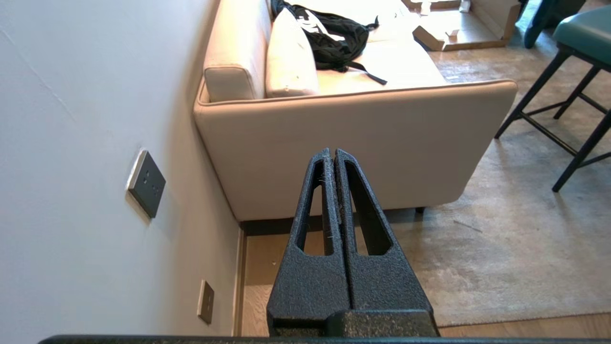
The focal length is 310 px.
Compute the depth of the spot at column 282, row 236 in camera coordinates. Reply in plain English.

From the viewpoint of this photo, the spot at column 282, row 236 is 1.29 meters away.

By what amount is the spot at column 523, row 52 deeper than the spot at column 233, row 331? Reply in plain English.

Relative to the camera, the spot at column 523, row 52 is deeper than the spot at column 233, row 331 by 1.04 meters.

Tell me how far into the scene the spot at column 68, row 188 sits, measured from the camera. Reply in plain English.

From the lens, the spot at column 68, row 188 is about 0.35 meters away.

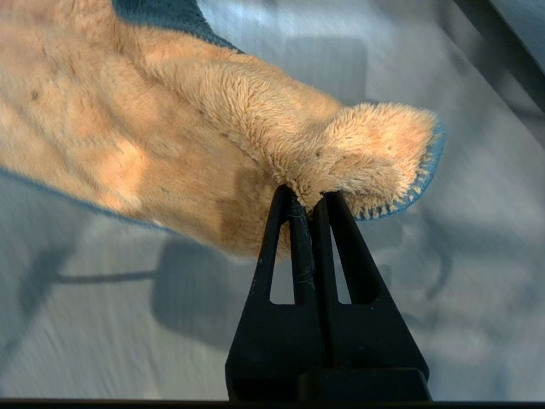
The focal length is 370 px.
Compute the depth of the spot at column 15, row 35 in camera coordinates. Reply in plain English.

From the viewpoint of this photo, the spot at column 15, row 35 is 0.19 meters away.

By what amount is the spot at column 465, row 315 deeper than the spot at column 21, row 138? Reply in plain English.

Relative to the camera, the spot at column 465, row 315 is deeper than the spot at column 21, row 138 by 0.03 meters.

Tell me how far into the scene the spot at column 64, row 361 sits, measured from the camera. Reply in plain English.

From the lens, the spot at column 64, row 361 is about 0.26 meters away.

